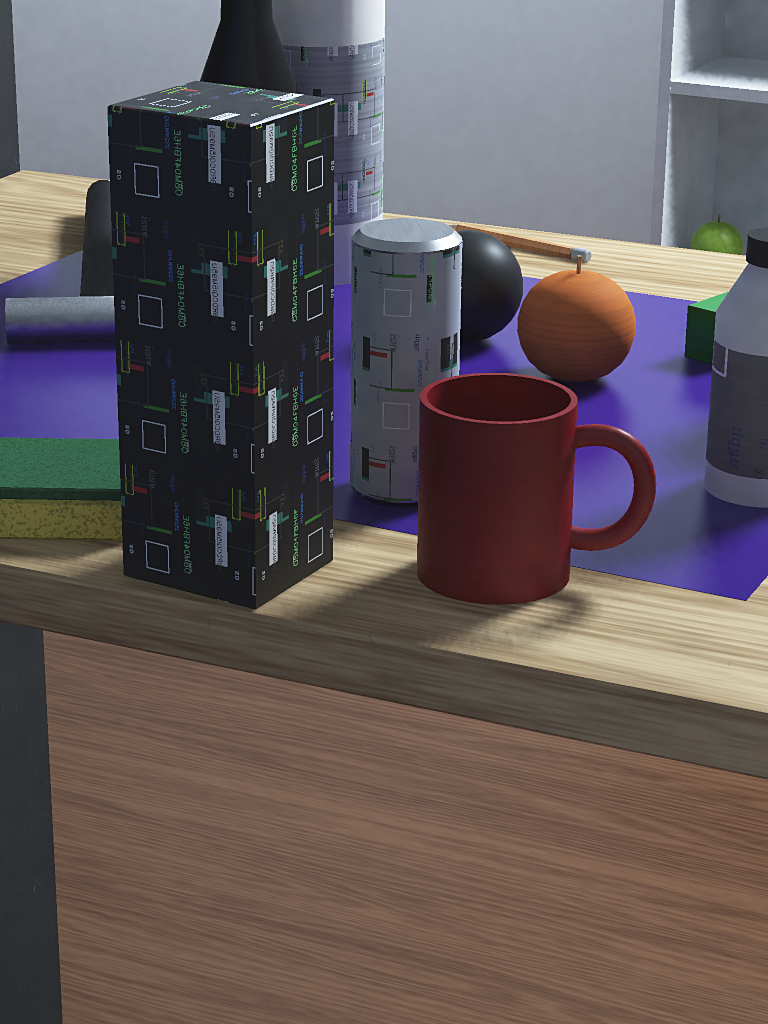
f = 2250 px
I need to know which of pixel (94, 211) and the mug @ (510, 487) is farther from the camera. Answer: pixel (94, 211)
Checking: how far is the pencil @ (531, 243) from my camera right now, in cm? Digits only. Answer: 155
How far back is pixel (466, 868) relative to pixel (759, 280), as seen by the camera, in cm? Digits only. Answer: 132
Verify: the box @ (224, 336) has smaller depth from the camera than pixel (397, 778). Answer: yes
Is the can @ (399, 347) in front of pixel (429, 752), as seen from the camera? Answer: yes
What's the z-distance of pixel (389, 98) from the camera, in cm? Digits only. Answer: 412
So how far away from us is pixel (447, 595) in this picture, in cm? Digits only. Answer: 100
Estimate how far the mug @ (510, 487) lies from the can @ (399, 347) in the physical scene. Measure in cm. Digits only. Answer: 12
